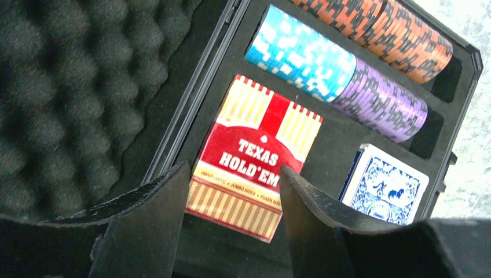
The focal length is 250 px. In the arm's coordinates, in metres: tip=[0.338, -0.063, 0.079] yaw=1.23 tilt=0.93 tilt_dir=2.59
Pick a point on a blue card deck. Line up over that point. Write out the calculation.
Blue card deck: at (385, 185)
Going straight down, the gripper lands at: (232, 168)
Error right in the image ≈ 0.117 m
Error up in the image ≈ -0.014 m
Image right, in the arm's axes = (cos(yaw), sin(yaw)) = (cos(1.23), sin(1.23)) = (0.334, 0.942)
Image up, in the arm's axes = (-sin(yaw), cos(yaw)) = (-0.942, 0.334)
Move = error right × image right + error up × image up = 0.117 × (0.334, 0.942) + (-0.014) × (-0.942, 0.334) = (0.052, 0.106) m
New position = tip + move = (0.338, -0.063) + (0.052, 0.106) = (0.390, 0.043) m
Length of the move = √(0.052² + 0.106²) = 0.118 m
Lined up already (within 0.02 m)? 0.118 ≥ 0.02, so no
